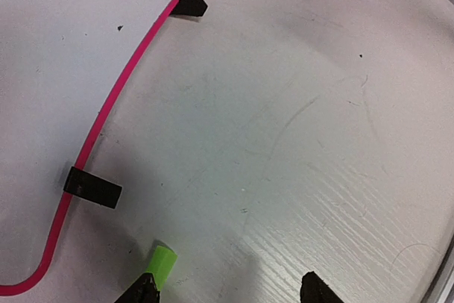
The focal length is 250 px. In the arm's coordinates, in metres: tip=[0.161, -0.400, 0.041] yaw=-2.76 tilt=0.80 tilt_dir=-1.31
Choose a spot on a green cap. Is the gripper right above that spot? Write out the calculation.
Green cap: at (165, 257)
Going straight down, the gripper lands at: (223, 273)
Gap right in the image: about -0.032 m
Gap up in the image: about 0.008 m
Image right, in the arm's axes = (cos(yaw), sin(yaw)) = (cos(-2.76), sin(-2.76)) = (-0.928, -0.372)
Image up, in the arm's axes = (-sin(yaw), cos(yaw)) = (0.372, -0.928)
Move = gap right * image right + gap up * image up = -0.032 * (-0.928, -0.372) + 0.008 * (0.372, -0.928) = (0.033, 0.004) m
Target = tip + move = (0.161, -0.400) + (0.033, 0.004) = (0.194, -0.396) m
Distance to move = sqrt(0.033^2 + 0.004^2) = 0.033 m
Lined up (within 0.02 m)? 0.033 >= 0.02, so no
